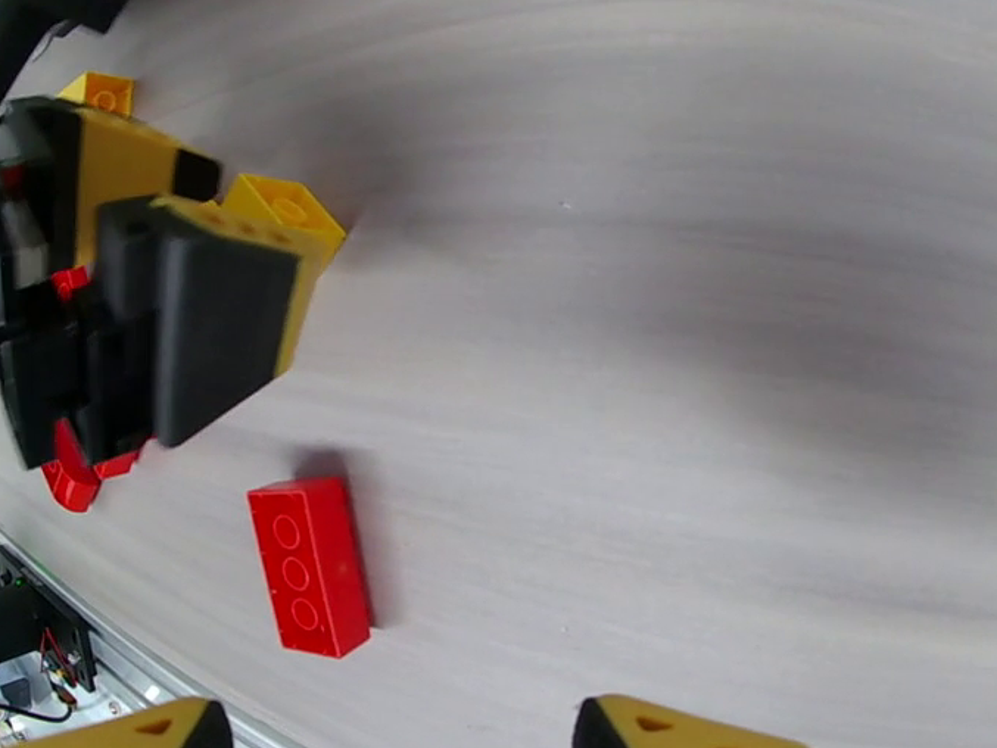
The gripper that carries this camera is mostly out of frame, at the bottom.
* **left-right and up-down from the gripper axis to the yellow square brick at (279,202) (m):** 0.048 to the left, 0.060 up
* **distance from fingertips to the red lego at (304,527) (m):** 0.132
* **the yellow square brick at (279,202) range from camera (m):** 0.199
